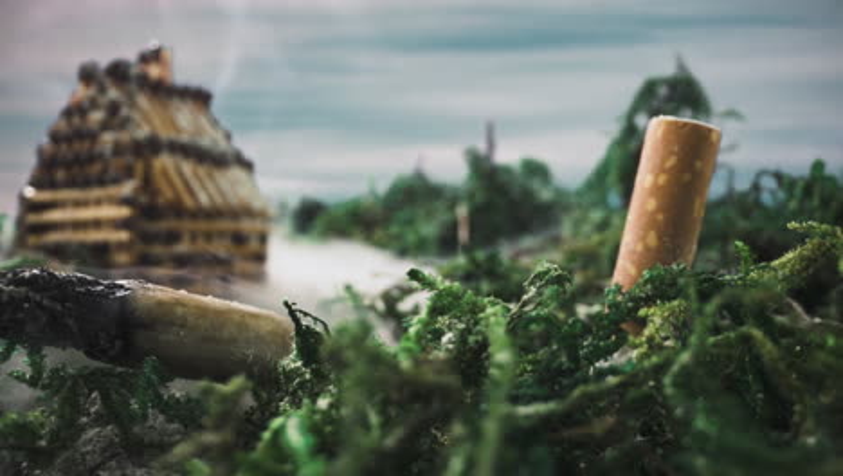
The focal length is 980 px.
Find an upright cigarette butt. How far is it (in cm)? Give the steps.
Position in the image: (667, 197)
Opposite edges: (629, 287), (692, 121)
Apparent size = √((692 - 629)² + (287 - 121)²) = 178 px
Actual size ≈ 2.3 cm
Depth = focal length × actual size / apparent size = 980 × 2.3 / 178 = 12.7 cm
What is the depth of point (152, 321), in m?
0.116
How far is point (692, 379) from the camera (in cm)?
10.6
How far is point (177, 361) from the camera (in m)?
0.117
